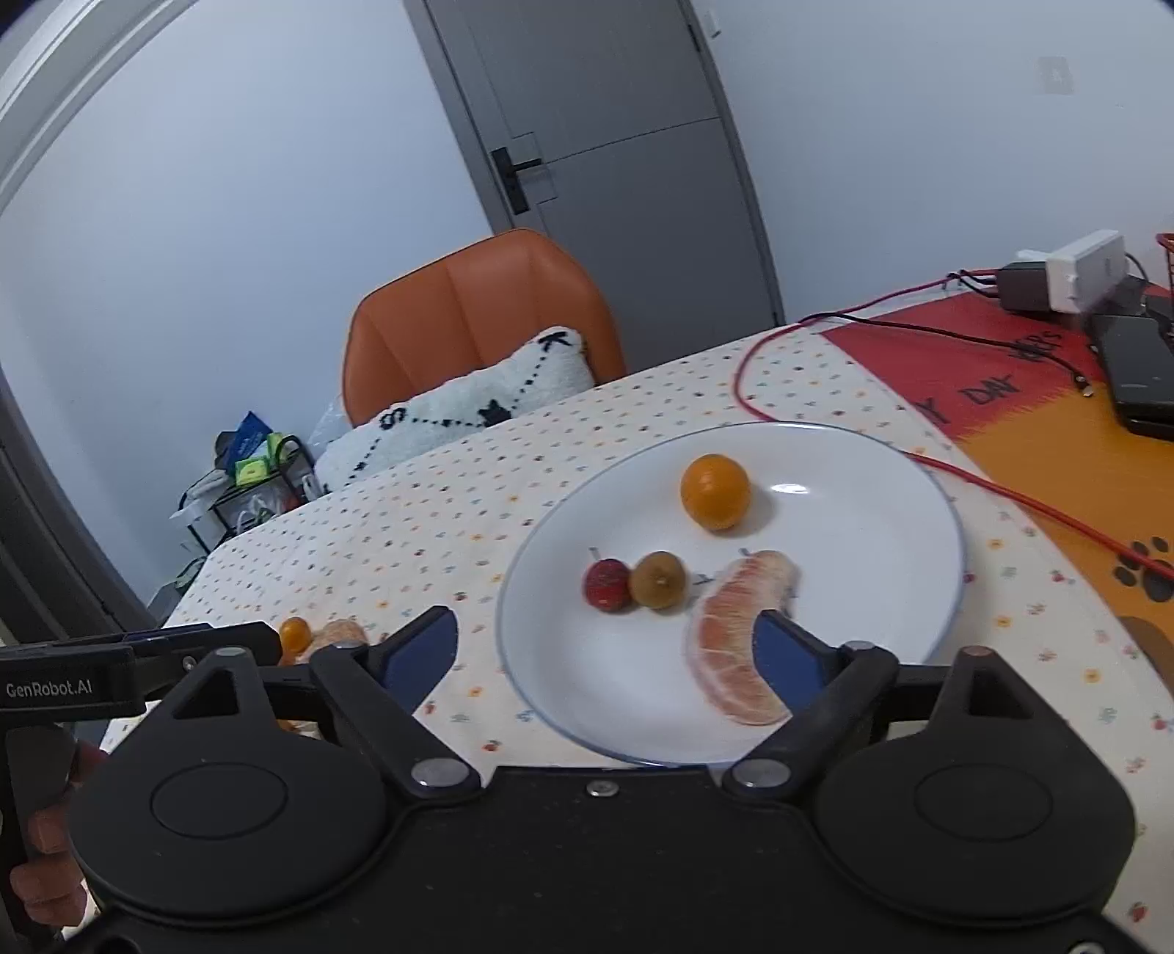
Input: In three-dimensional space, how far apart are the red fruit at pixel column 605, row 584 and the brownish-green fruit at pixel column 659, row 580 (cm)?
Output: ~2.7cm
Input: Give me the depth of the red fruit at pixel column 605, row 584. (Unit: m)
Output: Its depth is about 0.256m.
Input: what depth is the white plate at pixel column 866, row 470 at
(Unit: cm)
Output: Estimated at 24.8cm.
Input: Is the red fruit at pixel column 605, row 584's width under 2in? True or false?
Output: True
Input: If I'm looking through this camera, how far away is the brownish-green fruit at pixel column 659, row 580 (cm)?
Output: I'd estimate 24.3cm.
